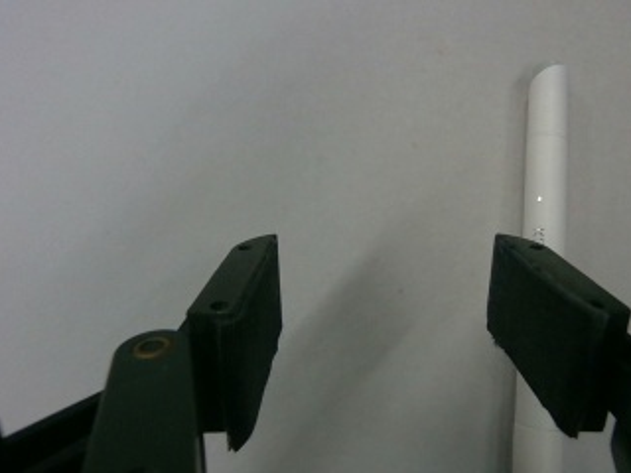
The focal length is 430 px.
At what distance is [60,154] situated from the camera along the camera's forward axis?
169 mm

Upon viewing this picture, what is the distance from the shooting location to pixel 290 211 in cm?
15.2

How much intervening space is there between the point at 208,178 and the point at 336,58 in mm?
68

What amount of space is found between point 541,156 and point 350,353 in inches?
3.74

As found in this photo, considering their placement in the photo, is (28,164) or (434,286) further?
(28,164)

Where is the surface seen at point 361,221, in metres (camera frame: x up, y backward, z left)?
(0.005, -0.148, -0.016)

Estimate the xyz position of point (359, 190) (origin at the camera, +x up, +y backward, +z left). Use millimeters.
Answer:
(16, -152, -16)

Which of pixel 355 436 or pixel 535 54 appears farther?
pixel 535 54

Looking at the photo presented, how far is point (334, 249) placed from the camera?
0.481 ft

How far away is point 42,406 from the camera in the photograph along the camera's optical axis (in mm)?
144

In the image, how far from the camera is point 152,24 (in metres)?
0.181

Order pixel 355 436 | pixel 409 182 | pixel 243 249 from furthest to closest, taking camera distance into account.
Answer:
pixel 409 182, pixel 355 436, pixel 243 249

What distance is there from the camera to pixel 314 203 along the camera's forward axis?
0.152 m

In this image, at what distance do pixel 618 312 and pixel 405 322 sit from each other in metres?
0.078

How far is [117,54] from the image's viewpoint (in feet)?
0.587

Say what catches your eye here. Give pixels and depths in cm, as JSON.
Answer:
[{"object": "stick", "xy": [545, 168], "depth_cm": 14.2}]

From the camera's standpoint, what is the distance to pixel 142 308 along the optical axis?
0.149 m

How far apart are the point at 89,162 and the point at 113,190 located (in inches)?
0.62
